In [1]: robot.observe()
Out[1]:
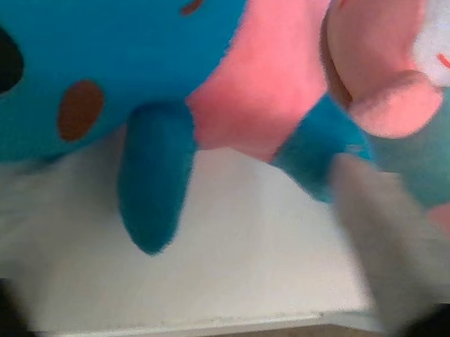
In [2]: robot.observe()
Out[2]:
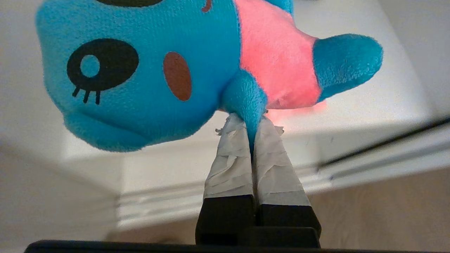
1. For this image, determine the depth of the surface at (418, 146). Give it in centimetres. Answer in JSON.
{"estimate_cm": 55.0}
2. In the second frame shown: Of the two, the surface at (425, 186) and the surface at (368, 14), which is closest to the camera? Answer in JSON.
{"estimate": "surface at (368, 14)"}
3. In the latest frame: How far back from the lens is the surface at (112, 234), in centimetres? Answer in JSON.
{"estimate_cm": 66.5}
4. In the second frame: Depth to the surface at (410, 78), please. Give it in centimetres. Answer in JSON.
{"estimate_cm": 54.6}
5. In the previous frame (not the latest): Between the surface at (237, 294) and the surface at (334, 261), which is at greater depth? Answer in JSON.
{"estimate": "surface at (334, 261)"}
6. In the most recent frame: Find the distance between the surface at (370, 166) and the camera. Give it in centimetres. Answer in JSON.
{"estimate_cm": 75.5}
